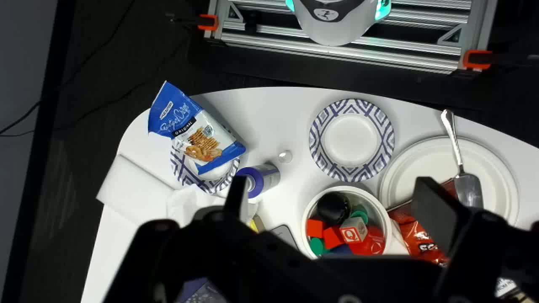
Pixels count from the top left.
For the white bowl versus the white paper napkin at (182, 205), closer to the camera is the white bowl.
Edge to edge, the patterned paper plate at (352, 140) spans 151 mm.
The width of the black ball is 56 mm.
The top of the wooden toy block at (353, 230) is 99 mm above the table.
